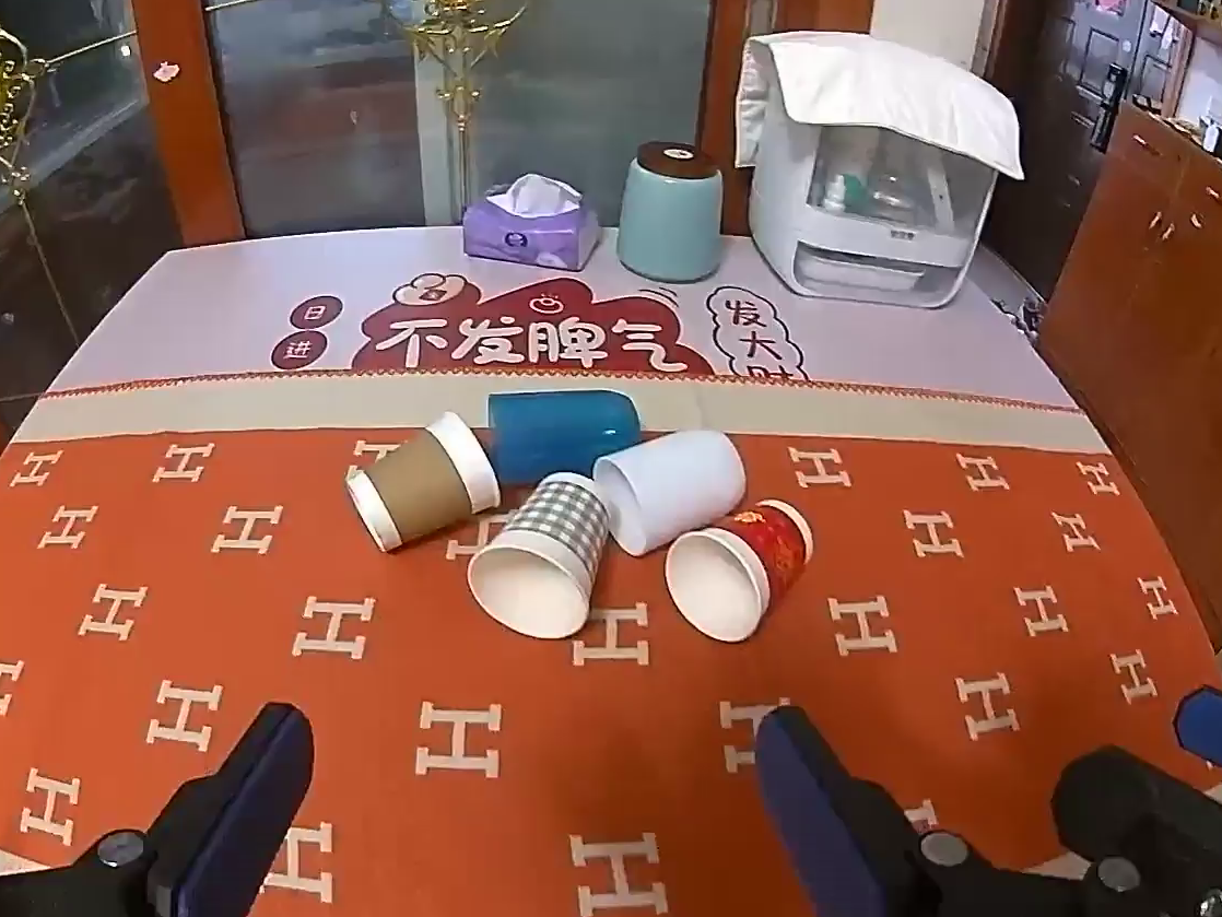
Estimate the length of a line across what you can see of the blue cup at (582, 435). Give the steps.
True size ≈ 10.5 cm
Opposite edges: (490, 440), (640, 432)
Size in pixels = √((640 - 490)² + (440 - 432)²) = 150 px
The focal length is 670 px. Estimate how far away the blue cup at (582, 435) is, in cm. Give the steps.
Depth = focal length · true size / size in pixels = 670 · 10.5 / 150 = 46.9 cm
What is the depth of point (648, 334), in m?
0.64
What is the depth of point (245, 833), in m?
0.09
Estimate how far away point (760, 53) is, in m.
0.57
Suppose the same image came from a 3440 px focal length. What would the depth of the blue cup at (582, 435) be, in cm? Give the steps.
Depth = focal length · true size / size in pixels = 3440 · 10.5 / 150 = 240.8 cm
